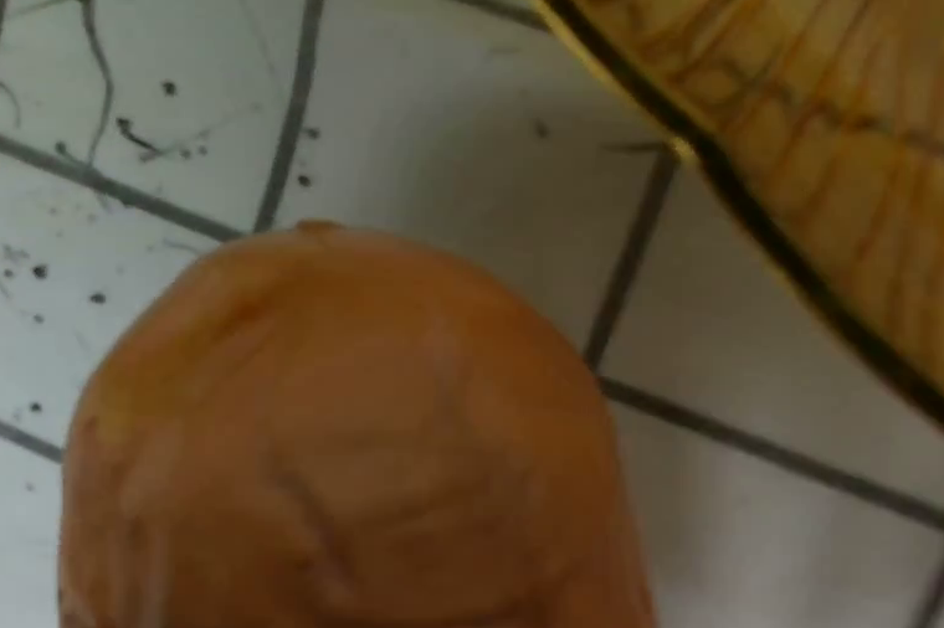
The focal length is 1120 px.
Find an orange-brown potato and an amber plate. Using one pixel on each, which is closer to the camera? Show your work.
Orange-brown potato: at (354, 534), depth ≈ 9.4 cm
Amber plate: at (925, 185), depth ≈ 12.5 cm
Depths: 9.4 < 12.5
Closer to the camera: orange-brown potato
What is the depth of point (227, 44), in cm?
15.1
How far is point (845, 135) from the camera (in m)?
0.127
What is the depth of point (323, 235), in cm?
11.2
